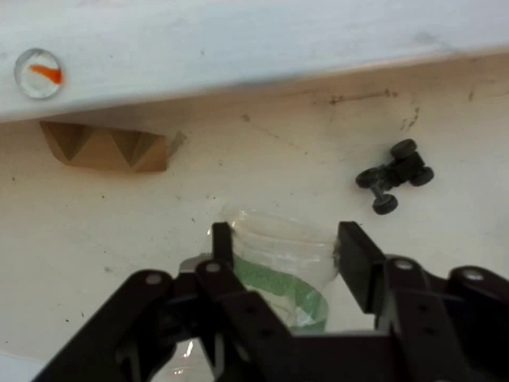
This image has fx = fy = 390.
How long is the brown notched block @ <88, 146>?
Maybe 6.2 cm.
